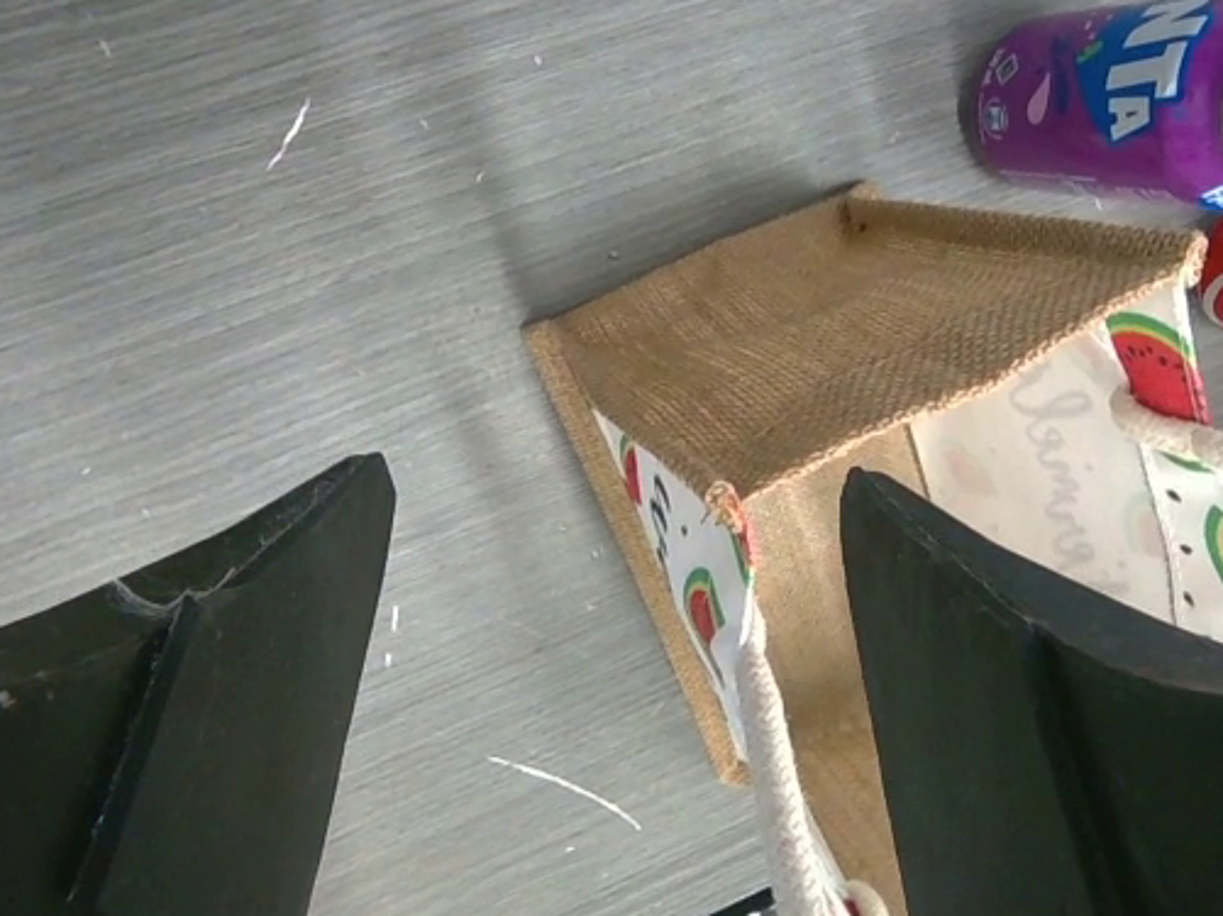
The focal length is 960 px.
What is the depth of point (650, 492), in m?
0.286
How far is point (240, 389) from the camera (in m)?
0.316
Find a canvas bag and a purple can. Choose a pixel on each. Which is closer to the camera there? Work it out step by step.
Canvas bag: pixel (938, 348), depth ≈ 23.2 cm
Purple can: pixel (1221, 98), depth ≈ 26.2 cm
Comparison: 23.2 < 26.2
Answer: canvas bag
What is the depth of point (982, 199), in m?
0.377
